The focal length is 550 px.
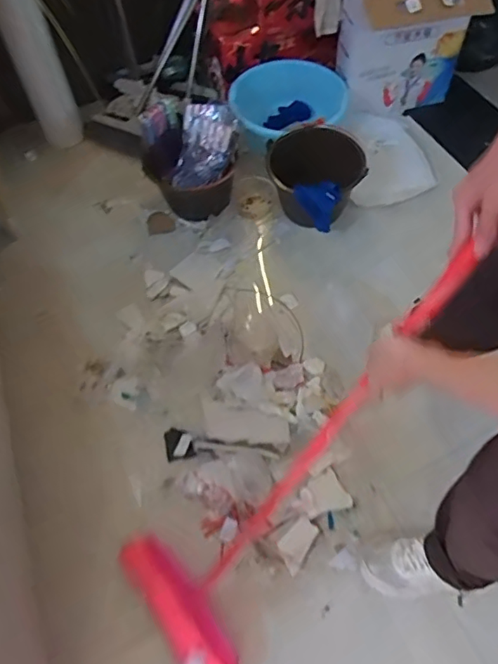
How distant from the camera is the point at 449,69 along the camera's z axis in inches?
66.80

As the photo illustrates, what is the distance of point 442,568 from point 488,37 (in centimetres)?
168.3

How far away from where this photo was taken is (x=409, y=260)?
1455mm

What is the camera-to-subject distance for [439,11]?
1.41 metres

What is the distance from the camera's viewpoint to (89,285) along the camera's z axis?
1.52 metres

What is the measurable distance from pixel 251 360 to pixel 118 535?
1.505 ft

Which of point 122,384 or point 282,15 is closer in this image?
point 122,384

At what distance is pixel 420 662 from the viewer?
1136 mm

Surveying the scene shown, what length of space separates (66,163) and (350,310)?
3.481ft

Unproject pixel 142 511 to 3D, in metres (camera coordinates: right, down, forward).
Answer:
(-0.219, 0.365, 1.226)

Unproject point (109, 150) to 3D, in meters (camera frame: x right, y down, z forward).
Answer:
(-0.463, -0.602, 1.759)

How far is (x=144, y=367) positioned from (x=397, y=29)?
1.21 metres

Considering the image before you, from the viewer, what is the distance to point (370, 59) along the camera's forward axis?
1.57m

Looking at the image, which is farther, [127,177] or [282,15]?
[127,177]

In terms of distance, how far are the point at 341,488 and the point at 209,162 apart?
2.973 ft

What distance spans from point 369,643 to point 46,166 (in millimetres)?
1567

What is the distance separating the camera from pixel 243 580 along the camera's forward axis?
3.847ft

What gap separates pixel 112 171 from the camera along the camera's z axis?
1726 mm

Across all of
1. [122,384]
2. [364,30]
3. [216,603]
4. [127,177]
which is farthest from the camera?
[127,177]

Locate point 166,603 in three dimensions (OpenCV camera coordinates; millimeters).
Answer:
(-153, 499, 1129)

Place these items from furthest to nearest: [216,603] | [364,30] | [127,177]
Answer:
[127,177], [364,30], [216,603]

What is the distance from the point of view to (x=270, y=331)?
1.40m

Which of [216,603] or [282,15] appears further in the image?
[282,15]
